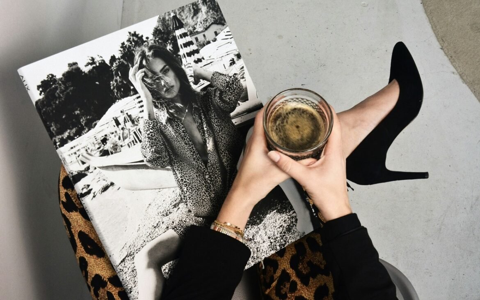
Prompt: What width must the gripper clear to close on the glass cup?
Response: ~3.2 in

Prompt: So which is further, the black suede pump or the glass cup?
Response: the black suede pump

